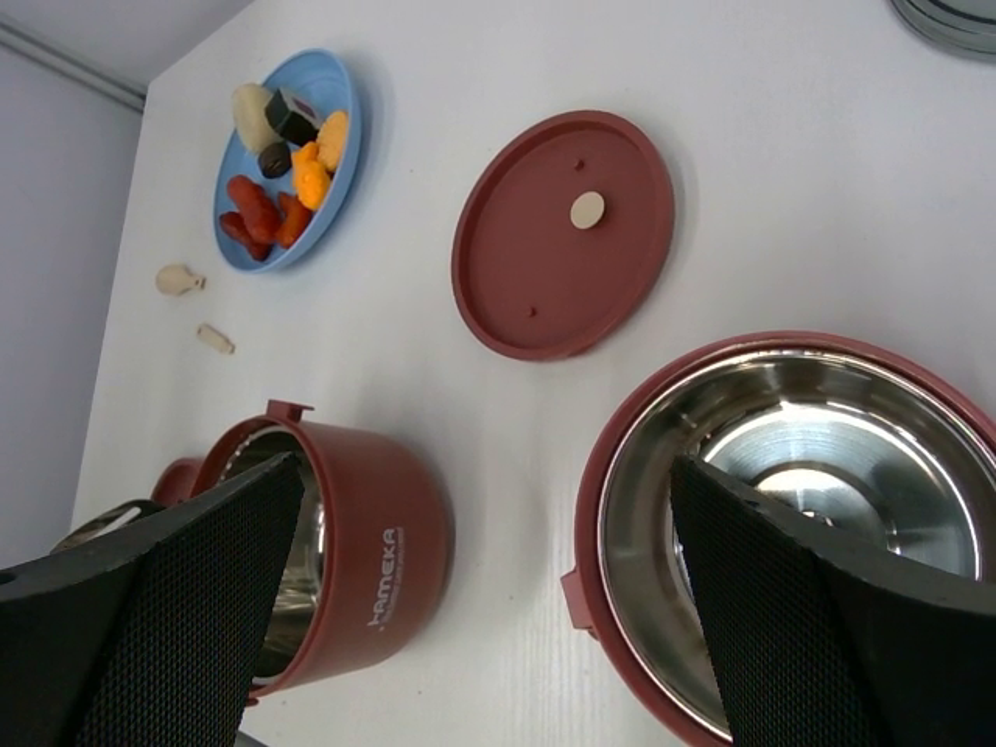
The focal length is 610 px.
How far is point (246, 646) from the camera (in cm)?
11.6
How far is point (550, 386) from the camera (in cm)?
34.0
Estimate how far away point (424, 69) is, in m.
0.462
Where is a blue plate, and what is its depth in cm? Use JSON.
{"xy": [313, 73], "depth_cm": 53.3}
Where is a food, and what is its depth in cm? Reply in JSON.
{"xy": [333, 133], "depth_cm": 48.6}
